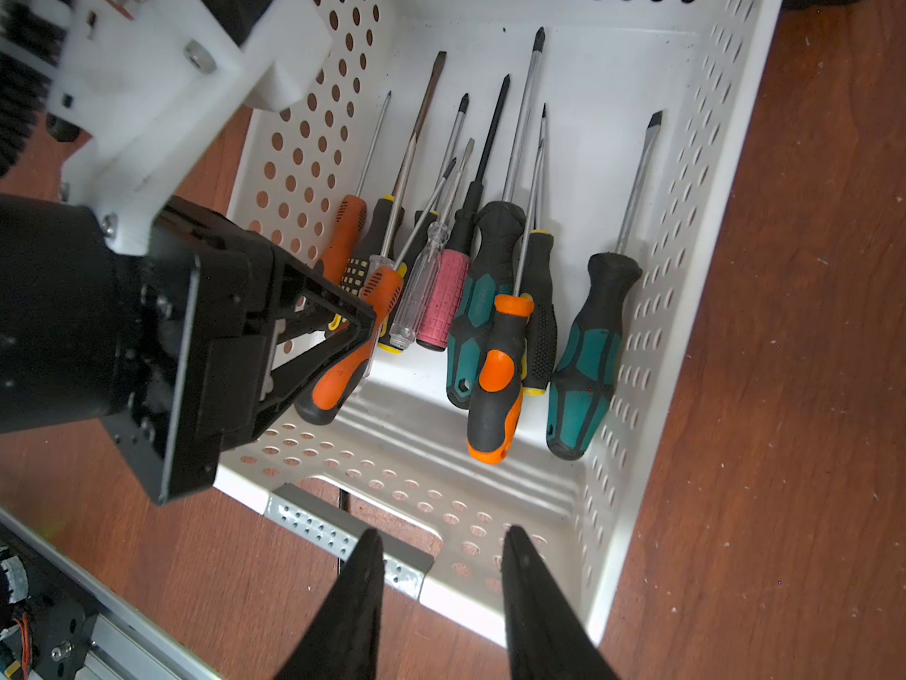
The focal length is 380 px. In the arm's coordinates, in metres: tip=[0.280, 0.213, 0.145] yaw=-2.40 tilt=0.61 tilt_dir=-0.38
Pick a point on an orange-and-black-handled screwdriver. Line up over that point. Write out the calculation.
Orange-and-black-handled screwdriver: at (496, 395)
Where the gripper would land: (498, 457)
Error right in the image ≈ 0.001 m
Error up in the image ≈ 0.029 m
Image right, in the arm's axes = (cos(yaw), sin(yaw)) = (cos(-2.40), sin(-2.40)) = (-0.737, -0.675)
Image up, in the arm's axes = (-sin(yaw), cos(yaw)) = (0.675, -0.737)
Move = error right · image right + error up · image up = 0.001 · (-0.737, -0.675) + 0.029 · (0.675, -0.737) = (0.019, -0.022) m
Target = tip + move = (0.280, 0.213) + (0.019, -0.022) = (0.299, 0.191) m
Length of the move = √(0.019² + (-0.022)²) = 0.029 m
Lined up before moving (within 0.02 m)? 0.029 ≥ 0.02, so no
